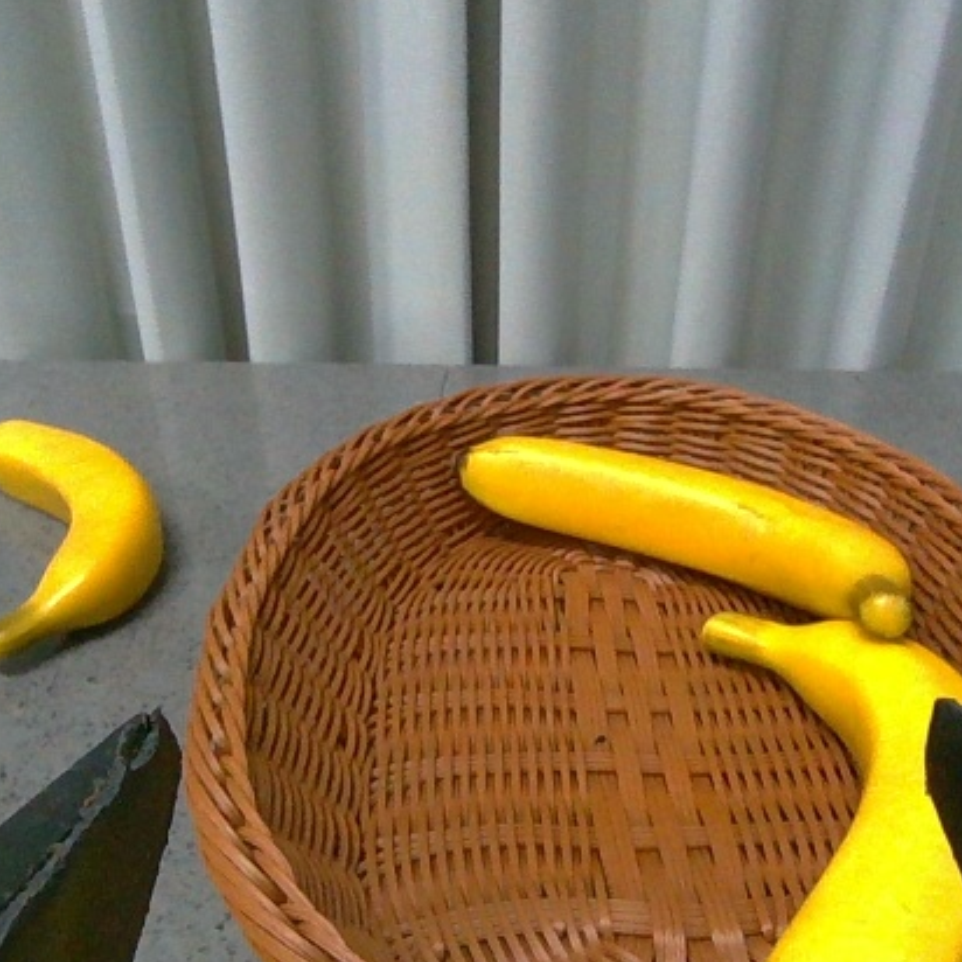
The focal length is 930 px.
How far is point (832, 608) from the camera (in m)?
0.324
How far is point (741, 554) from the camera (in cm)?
35.3
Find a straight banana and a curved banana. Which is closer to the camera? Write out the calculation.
Straight banana: at (682, 521), depth ≈ 36.7 cm
Curved banana: at (869, 886), depth ≈ 21.6 cm
Compare the depths: 21.6 < 36.7
Answer: curved banana
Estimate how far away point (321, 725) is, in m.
0.294
